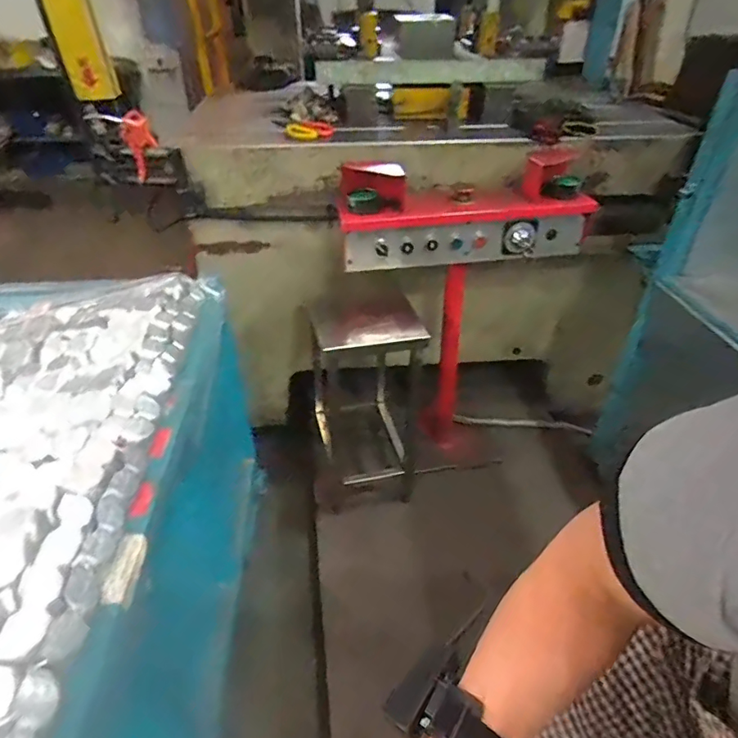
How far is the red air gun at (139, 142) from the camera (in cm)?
107.4
